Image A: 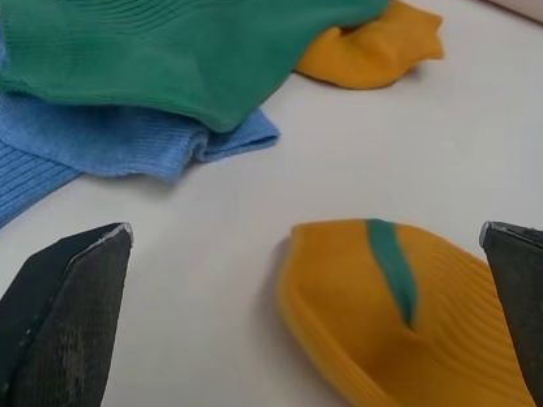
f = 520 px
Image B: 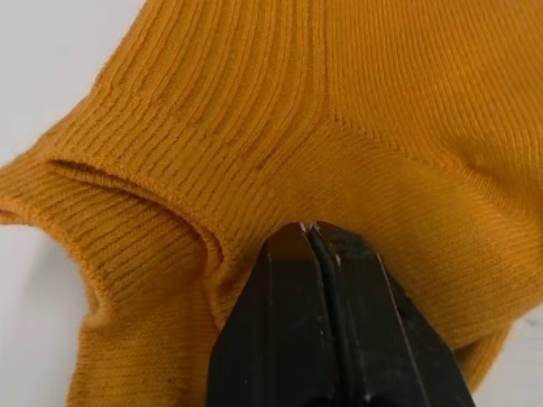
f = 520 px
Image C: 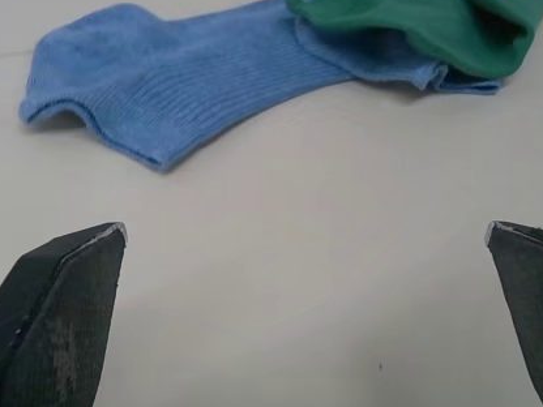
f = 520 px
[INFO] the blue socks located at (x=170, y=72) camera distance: 202mm
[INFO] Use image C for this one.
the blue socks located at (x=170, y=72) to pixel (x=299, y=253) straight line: 94mm
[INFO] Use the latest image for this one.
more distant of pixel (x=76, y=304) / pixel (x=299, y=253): pixel (x=299, y=253)
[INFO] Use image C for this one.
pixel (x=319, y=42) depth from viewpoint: 237mm
